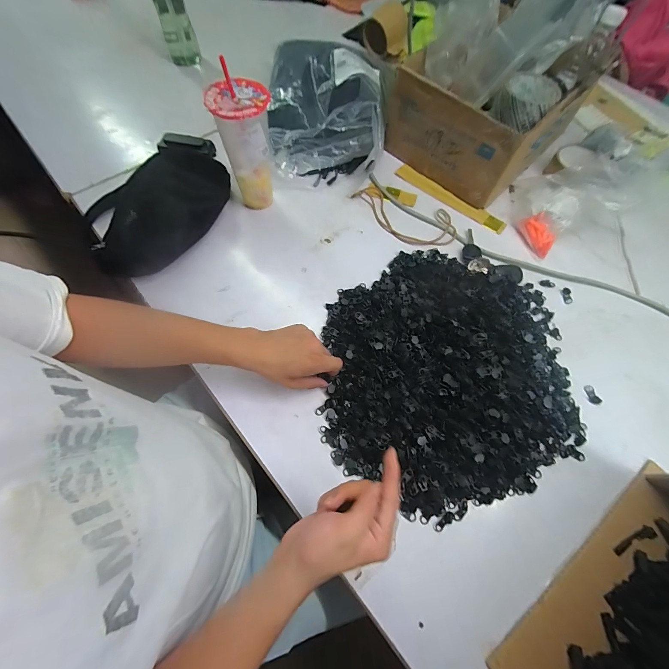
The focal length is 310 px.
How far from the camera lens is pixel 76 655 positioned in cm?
16.5

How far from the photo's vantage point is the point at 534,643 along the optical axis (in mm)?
339

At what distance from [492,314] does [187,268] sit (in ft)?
1.616

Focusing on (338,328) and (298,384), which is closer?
(298,384)

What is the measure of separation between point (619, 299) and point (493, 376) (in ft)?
1.050

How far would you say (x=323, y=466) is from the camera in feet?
1.350

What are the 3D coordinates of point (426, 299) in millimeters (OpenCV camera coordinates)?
(141, -54, 482)

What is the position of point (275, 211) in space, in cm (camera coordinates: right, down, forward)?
(-11.1, -23.3, 59.1)

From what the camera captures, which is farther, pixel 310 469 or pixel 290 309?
pixel 290 309

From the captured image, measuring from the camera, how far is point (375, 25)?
0.740 m

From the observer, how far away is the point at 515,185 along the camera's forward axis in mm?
640

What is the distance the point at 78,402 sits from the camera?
0.235 meters

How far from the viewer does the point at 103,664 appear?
0.584 feet

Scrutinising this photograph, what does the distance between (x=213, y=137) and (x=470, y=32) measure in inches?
19.83

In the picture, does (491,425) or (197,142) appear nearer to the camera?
(491,425)

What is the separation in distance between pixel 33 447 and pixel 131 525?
0.299ft

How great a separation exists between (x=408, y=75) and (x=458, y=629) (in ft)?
2.532

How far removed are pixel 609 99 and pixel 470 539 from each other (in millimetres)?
1050

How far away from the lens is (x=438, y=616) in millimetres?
349

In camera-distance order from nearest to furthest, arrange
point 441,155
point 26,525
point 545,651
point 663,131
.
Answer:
point 26,525 < point 545,651 < point 441,155 < point 663,131

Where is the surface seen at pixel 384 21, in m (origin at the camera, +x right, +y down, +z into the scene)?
(0.116, -0.736, 0.737)

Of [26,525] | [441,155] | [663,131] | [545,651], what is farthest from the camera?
[663,131]

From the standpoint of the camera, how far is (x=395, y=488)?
0.292 m
